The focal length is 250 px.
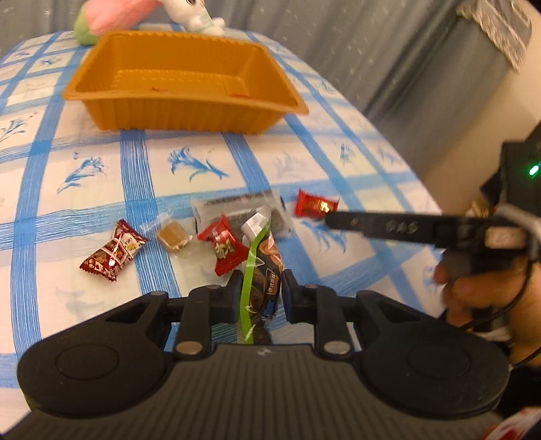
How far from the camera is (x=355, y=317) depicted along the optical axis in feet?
0.300

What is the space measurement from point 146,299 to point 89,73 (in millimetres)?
274

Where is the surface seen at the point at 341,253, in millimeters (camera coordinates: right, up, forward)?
(81, -40, 250)

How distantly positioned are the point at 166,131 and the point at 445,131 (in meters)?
1.360

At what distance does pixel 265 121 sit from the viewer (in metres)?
0.292

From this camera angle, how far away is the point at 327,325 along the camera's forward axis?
71 mm

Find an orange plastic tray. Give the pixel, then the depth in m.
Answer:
(182, 115), 0.251 m

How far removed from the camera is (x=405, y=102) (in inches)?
45.42

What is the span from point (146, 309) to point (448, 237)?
0.166 meters

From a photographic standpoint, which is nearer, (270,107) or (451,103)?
(270,107)

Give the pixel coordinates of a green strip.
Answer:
(247,282)

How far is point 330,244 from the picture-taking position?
0.252 metres

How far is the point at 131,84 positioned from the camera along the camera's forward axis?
0.977 feet

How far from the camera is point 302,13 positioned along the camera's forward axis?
0.706 metres

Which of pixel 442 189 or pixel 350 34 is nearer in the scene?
pixel 350 34

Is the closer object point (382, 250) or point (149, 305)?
point (149, 305)

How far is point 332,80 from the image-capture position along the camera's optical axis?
1.095m

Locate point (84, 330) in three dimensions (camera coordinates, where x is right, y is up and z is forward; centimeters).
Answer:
(-5.5, -3.5, 5.6)

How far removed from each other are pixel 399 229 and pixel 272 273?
93 millimetres
